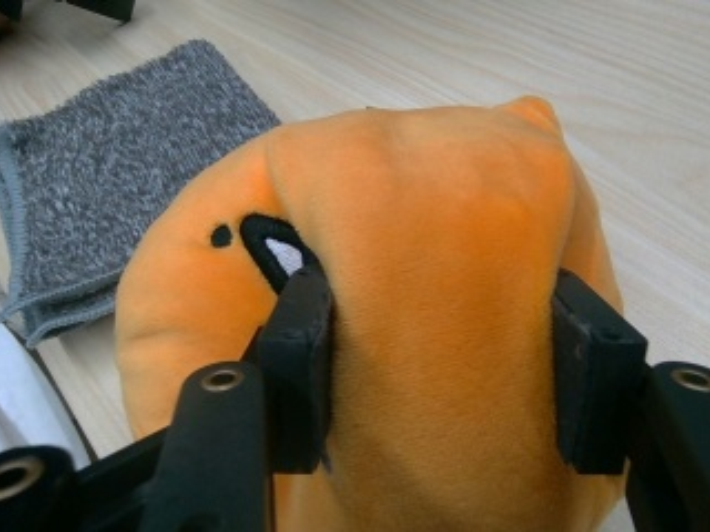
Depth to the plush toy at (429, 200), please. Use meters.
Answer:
0.086
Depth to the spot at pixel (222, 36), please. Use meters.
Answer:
0.318
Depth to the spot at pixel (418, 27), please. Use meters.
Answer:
0.286
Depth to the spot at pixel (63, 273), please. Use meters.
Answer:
0.208
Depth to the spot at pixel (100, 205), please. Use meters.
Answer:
0.232
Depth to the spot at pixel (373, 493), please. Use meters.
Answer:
0.082
